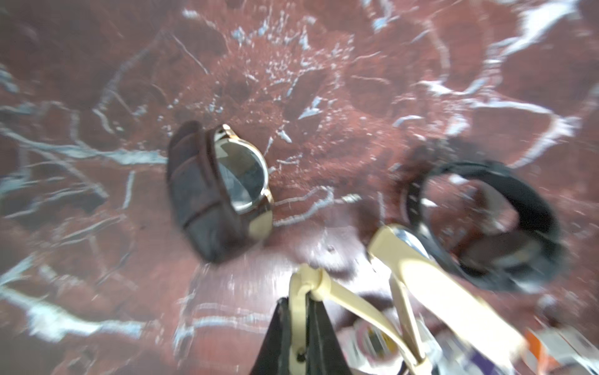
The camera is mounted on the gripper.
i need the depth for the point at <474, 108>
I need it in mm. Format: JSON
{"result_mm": 132}
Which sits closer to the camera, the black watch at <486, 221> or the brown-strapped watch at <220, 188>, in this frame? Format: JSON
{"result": "brown-strapped watch"}
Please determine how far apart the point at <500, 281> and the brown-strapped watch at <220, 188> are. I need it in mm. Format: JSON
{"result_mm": 143}
